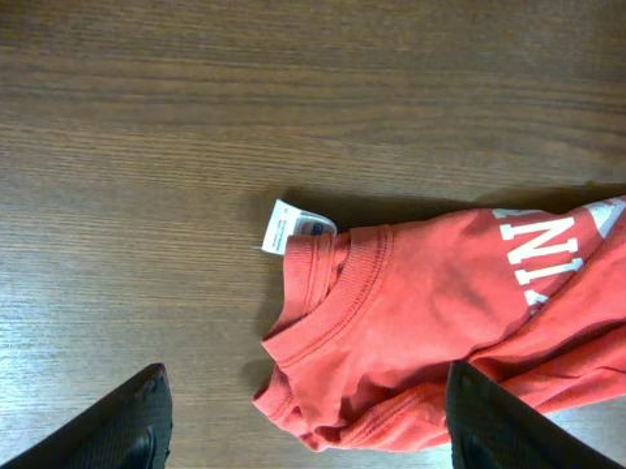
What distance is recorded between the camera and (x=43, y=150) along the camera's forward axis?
210 millimetres

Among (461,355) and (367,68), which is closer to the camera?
(367,68)

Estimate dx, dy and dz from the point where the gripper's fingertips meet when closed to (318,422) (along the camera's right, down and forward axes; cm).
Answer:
(0.5, 7.8, 15.6)

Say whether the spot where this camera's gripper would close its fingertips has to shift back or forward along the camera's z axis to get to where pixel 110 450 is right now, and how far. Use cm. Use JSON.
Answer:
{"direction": "back", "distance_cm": 2.7}

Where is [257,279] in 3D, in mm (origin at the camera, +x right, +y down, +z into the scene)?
(-32, 26, 246)

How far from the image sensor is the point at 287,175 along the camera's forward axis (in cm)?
23.0

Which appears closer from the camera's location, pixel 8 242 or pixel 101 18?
pixel 101 18

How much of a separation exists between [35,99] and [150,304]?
0.12 metres

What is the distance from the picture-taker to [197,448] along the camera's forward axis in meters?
0.28

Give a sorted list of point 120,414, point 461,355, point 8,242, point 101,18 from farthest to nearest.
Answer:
point 461,355
point 8,242
point 101,18
point 120,414

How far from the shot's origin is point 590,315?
250 mm

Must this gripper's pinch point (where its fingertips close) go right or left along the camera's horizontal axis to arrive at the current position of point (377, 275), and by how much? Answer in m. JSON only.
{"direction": "right", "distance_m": 0.036}

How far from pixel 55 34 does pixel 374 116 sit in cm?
16.0

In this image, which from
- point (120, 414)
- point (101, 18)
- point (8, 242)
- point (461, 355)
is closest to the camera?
point (120, 414)

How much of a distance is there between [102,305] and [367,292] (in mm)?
149

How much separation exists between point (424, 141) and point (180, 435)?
23.6 centimetres

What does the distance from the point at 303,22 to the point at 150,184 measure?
11.3 cm

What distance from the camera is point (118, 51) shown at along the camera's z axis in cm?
20.1

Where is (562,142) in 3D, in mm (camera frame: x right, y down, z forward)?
(146, -54, 246)

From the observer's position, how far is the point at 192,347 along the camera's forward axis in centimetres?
25.3

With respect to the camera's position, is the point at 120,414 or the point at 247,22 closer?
the point at 120,414

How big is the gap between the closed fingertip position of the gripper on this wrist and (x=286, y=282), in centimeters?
13.2

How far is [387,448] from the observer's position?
26.0 cm

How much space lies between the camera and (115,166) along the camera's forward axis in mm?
216

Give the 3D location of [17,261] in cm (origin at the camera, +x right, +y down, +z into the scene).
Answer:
(-15.8, 1.4, 22.4)

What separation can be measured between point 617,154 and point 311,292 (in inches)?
7.96

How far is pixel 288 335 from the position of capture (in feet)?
0.78
